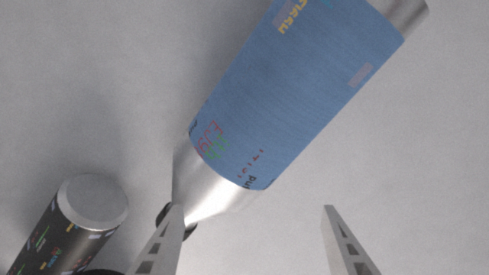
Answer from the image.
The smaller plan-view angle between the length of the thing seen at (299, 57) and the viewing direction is 39°.
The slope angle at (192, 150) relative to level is 55°.
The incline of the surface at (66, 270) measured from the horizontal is 23°.
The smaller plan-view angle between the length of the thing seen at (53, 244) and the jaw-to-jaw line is 51°.
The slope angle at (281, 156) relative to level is 23°.
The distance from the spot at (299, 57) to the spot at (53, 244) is 21.5 cm.
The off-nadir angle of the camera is 31°.
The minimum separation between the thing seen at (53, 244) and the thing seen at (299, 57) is 2.5 cm.
